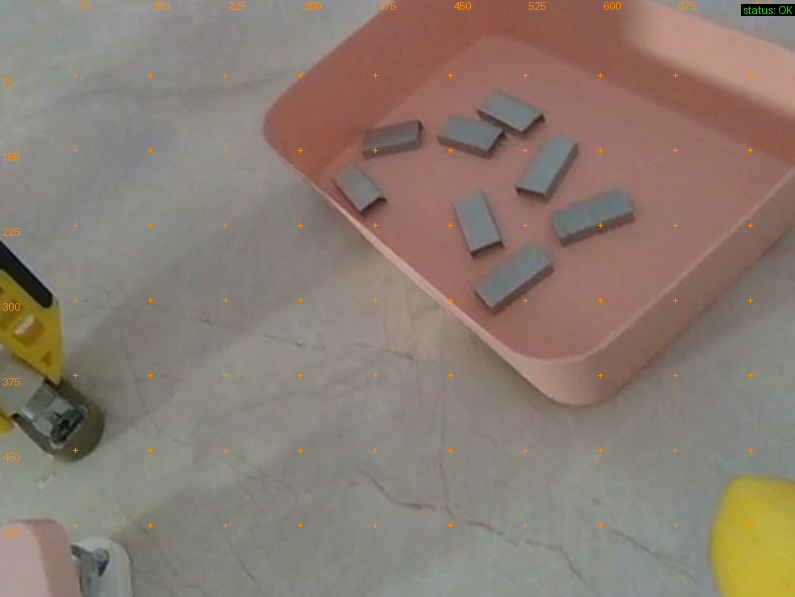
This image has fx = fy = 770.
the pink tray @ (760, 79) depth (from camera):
0.25 meters
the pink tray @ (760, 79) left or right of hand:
right
